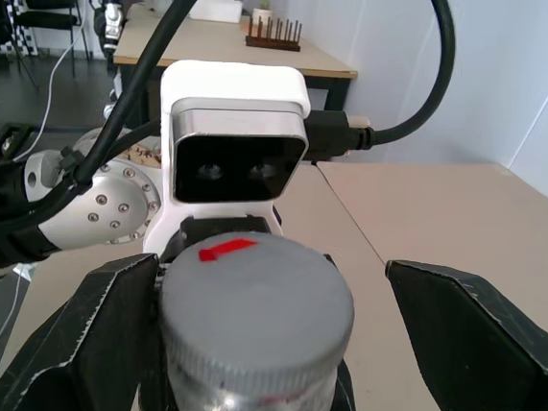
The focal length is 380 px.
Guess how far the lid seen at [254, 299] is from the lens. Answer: 86 millimeters
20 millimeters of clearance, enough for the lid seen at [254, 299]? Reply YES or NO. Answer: NO
